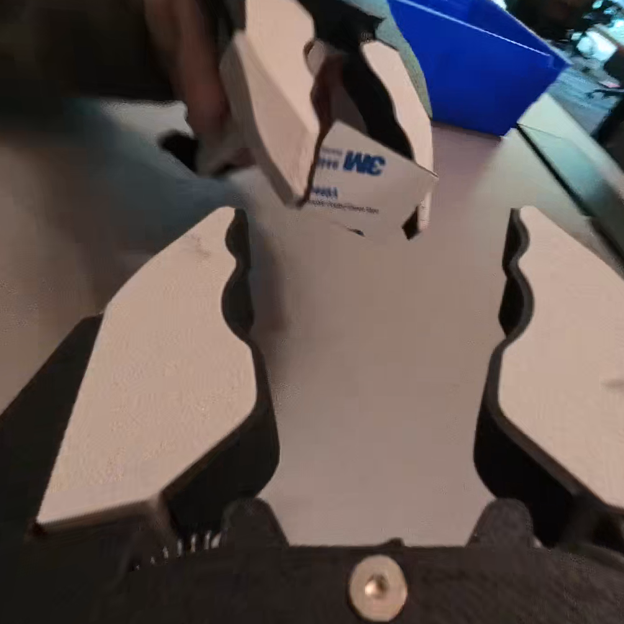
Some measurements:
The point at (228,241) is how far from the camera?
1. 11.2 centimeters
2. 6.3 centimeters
1. 11.2 centimeters
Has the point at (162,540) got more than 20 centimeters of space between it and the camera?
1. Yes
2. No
2. No
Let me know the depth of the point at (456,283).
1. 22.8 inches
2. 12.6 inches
2. 12.6 inches
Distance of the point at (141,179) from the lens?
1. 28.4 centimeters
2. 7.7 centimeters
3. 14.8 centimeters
1. 28.4 centimeters
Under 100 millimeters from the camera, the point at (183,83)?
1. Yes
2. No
2. No
